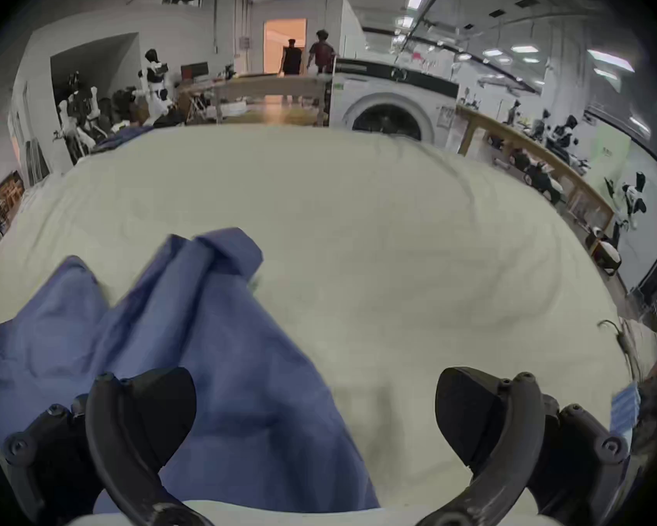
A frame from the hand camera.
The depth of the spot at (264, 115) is 132.3 centimeters.
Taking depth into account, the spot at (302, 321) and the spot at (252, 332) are 4.3 centimeters apart.
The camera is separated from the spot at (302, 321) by 17.1 centimeters.
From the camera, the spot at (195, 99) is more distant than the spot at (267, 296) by 258.3 centimeters.
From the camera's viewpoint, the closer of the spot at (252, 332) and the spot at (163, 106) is the spot at (252, 332).
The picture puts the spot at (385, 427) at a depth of 12.0 centimeters.
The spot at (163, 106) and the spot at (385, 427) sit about 402.2 centimeters from each other.
